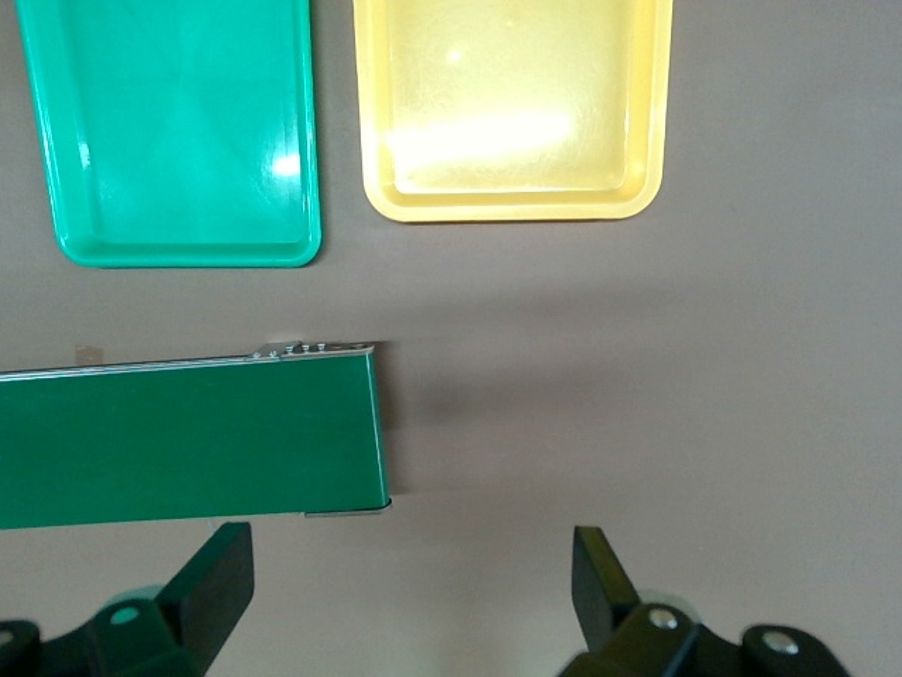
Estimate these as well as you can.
Prompt: Sideways adjustment for the yellow tray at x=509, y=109?
Response: 0.06 metres right

Prompt: How far in front of the end effector tip, along its axis, is the yellow tray?
Response: roughly 0.36 metres

